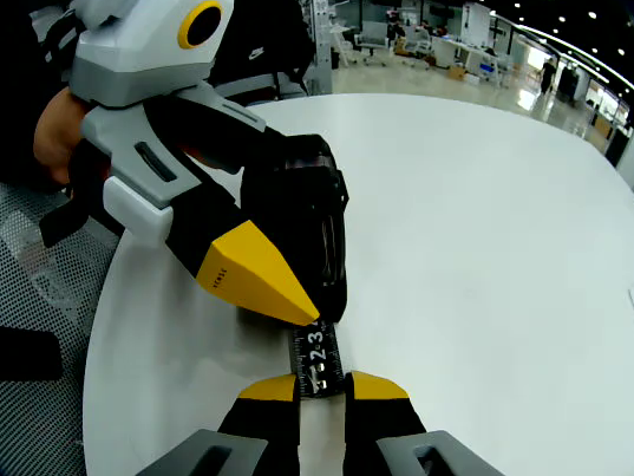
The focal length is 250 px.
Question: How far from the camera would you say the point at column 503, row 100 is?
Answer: The camera is 99.4 inches from the point at column 503, row 100.

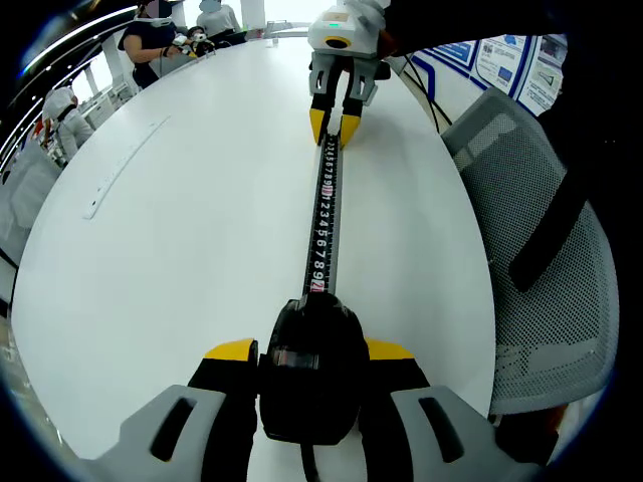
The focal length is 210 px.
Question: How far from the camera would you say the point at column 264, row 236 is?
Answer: The camera is 8.0 inches from the point at column 264, row 236.

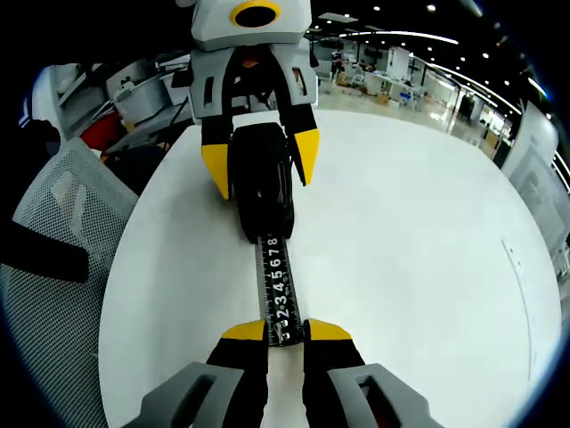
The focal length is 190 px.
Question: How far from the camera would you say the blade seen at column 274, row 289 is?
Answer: The camera is 5.1 inches from the blade seen at column 274, row 289.

